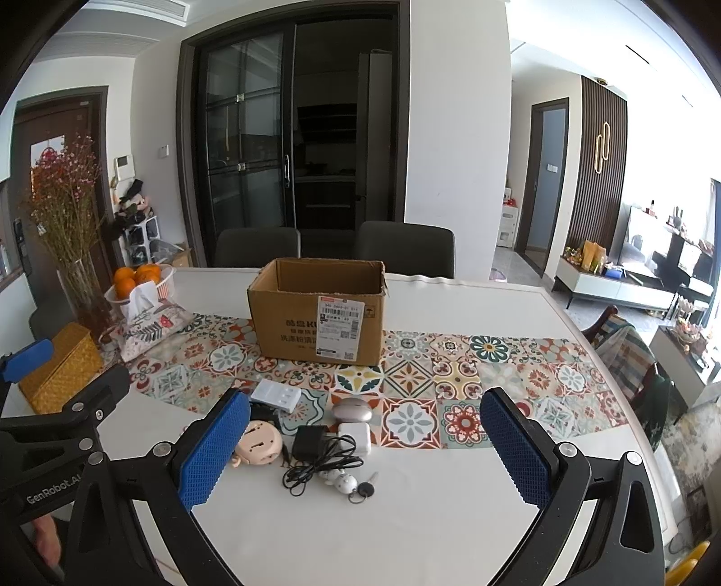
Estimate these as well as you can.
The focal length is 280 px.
[request] Quick one: depth of pixel x=209, y=355, in centimetres? Say it as you would aloud.
[reply] Fifty-two centimetres.
[request] Where along the depth axis is pixel x=436, y=308, counting from the camera, in centimetres? Say it as you would aloud.
[reply] Seventy centimetres.
[request] Tell me how far into the scene pixel x=468, y=270 sits, measured from the camera. (Unit: centimetres) Say it as you would aloud.
[reply] One hundred seventy-one centimetres.
[request] If I'm looking through this camera, how far away is pixel x=511, y=217, in centimetres? Say it as you would aloud.
[reply] Three hundred twenty-nine centimetres.
